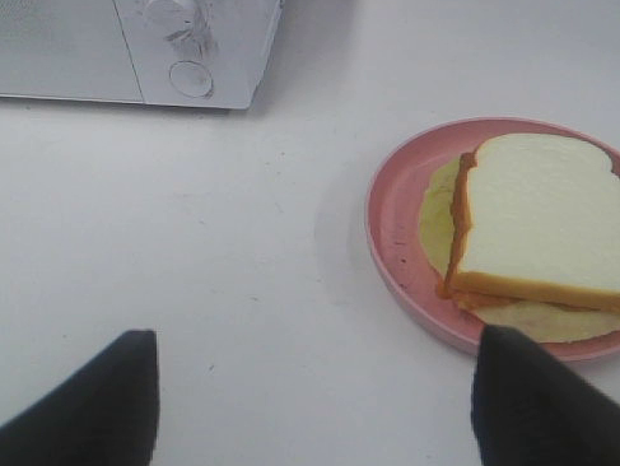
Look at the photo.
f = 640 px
Input: Estimate how far from the lens the point at (330, 4) is.
Output: The estimated depth of the point at (330, 4) from the camera is 66.5 cm.
Input: Need depth of the round pink plate at (395, 214) from the camera.
Output: The distance from the camera to the round pink plate at (395, 214) comes out to 45.9 cm.
Input: How much distance separates the camera from the sandwich at (548, 227)?
Output: From the viewpoint of this photo, the sandwich at (548, 227) is 39.4 cm away.
Input: What's the distance to the point at (405, 107) from the camera position?
Output: The scene depth at the point at (405, 107) is 55.3 cm.
Input: Tell me: the point at (110, 141) or the point at (131, 427), which is nearer the camera?
Output: Checking the point at (110, 141) against the point at (131, 427), the one with less depth is the point at (131, 427).
Input: I'd like the distance from the camera to the point at (119, 378).
Output: The distance from the camera to the point at (119, 378) is 9.8 cm.
Input: Is the point at (429, 115) less than 90 cm from the camera? Reply YES or NO.
Output: YES
Input: Tell me the distance from the camera to the point at (144, 250).
Output: The estimated depth of the point at (144, 250) from the camera is 46.0 cm.
